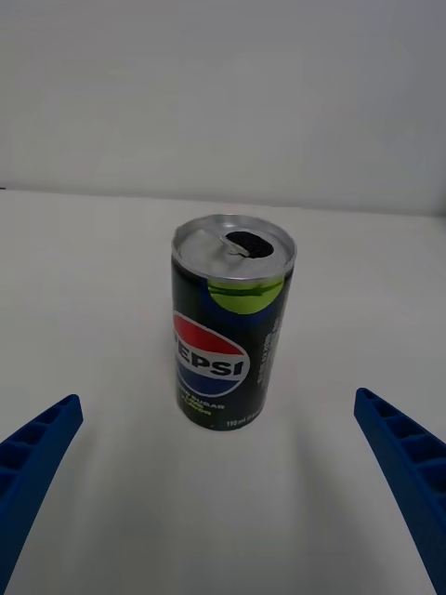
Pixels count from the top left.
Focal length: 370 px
**To pick up the can, how wide is it across in centimeters?**
about 4.9 centimetres

**The can: how long in centimeters?**
about 11.1 centimetres

